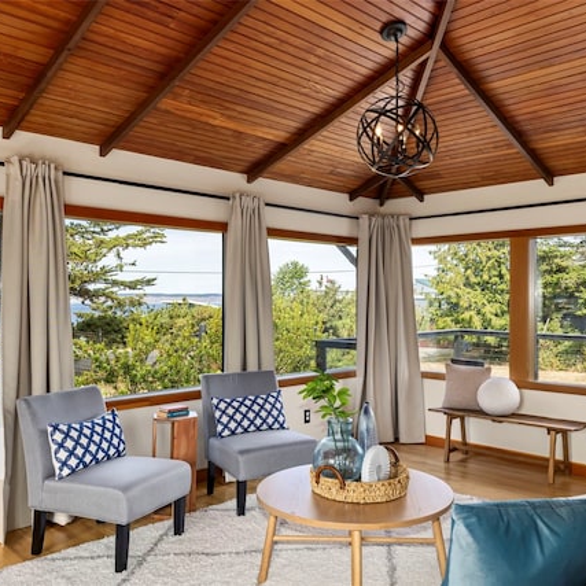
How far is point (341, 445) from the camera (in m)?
3.102
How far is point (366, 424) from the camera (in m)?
3.281
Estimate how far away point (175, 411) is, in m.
4.025
